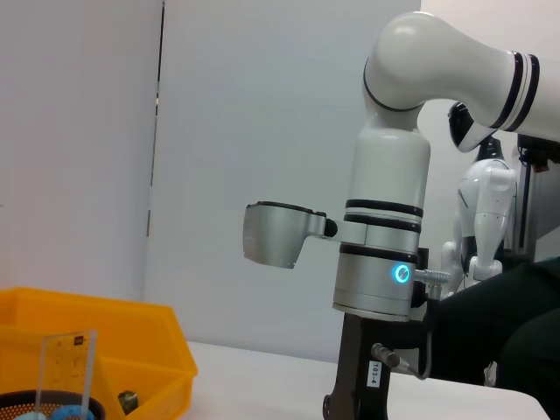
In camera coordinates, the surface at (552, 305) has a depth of 44.9 inches.
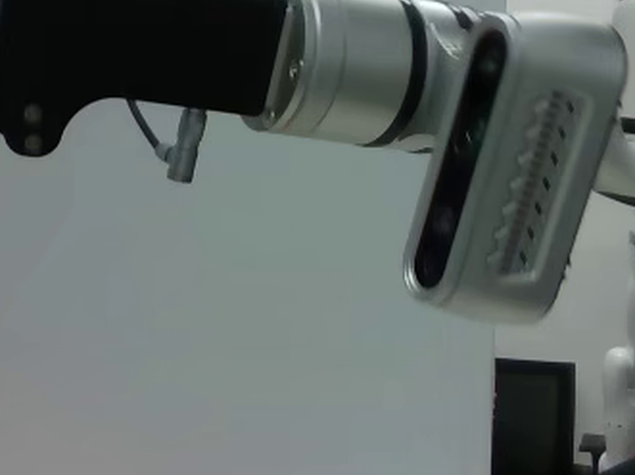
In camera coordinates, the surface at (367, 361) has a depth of 32.6 inches.
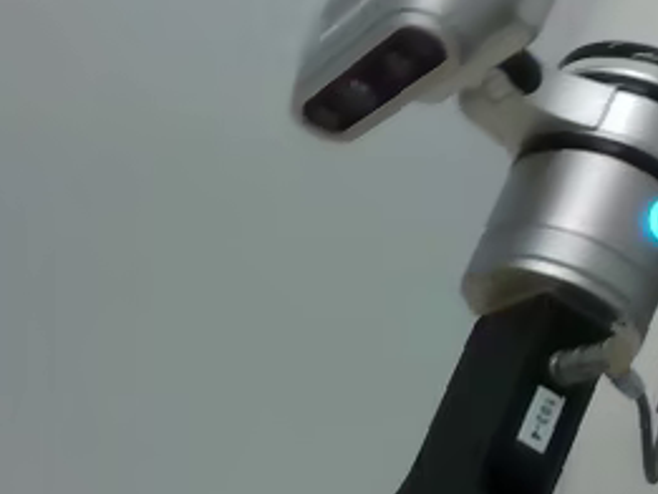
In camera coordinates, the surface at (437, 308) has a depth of 33.1 inches.
